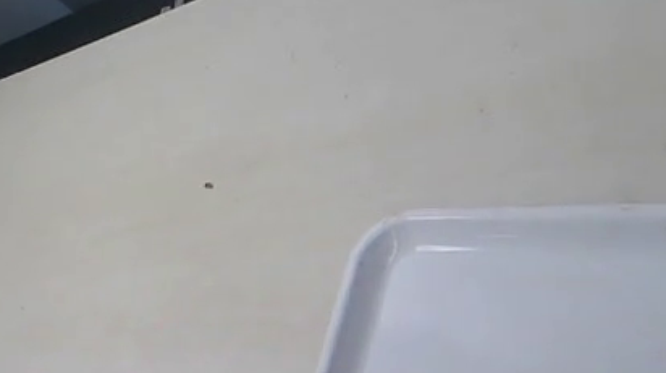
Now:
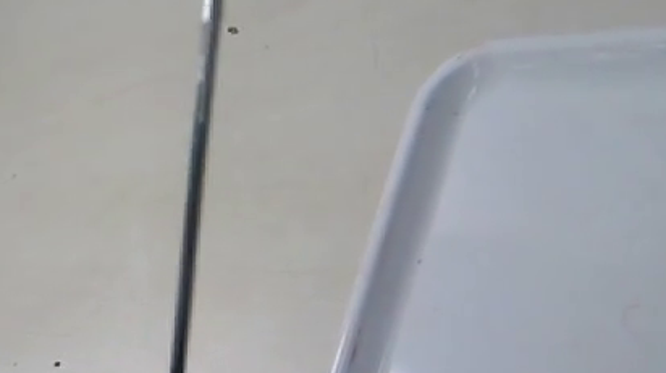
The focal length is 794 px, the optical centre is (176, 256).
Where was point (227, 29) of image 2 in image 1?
[203, 183]
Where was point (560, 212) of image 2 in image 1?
[463, 357]
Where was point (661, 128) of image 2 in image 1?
[537, 289]
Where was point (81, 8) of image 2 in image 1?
[82, 160]
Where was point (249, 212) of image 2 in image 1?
[221, 347]
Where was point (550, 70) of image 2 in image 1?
[454, 237]
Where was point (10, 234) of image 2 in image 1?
[17, 361]
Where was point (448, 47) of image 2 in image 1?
[378, 212]
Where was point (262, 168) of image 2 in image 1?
[231, 309]
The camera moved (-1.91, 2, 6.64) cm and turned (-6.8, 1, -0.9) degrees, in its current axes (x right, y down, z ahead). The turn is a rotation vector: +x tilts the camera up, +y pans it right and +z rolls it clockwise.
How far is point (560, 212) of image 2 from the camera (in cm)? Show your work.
Match in image 1: (463, 357)
Lens distortion: small
Corrected for the turn = (463, 357) rotated by (6.8, -1, 0.9) degrees = (444, 266)
Shift in x = 444 - 560 = -116 px
Pixels from centre = 444 - 176 = 268 px
Depth = (focal length * move right - pixels from centre * move ahead) / shift = (794 * (-1.91) - 268 * 6.64) / (-116) = (-1516.54 - 1779.52) / (-116) = -3296.06 / (-116) = 28.4 cm
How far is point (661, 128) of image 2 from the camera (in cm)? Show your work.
Match in image 1: (537, 289)
Lens distortion: small
Corrected for the turn = (537, 289) rotated by (6.8, -1, 0.9) degrees = (521, 200)
Shift in x = 521 - 661 = -140 px
Pixels from centre = 521 - 176 = 345 px
Depth = (focal length * move right - pixels from centre * move ahead) / shift = (794 * (-1.91) - 345 * 6.64) / (-140) = (-1516.54 - 2290.8) / (-140) = -3807.34 / (-140) = 27.2 cm
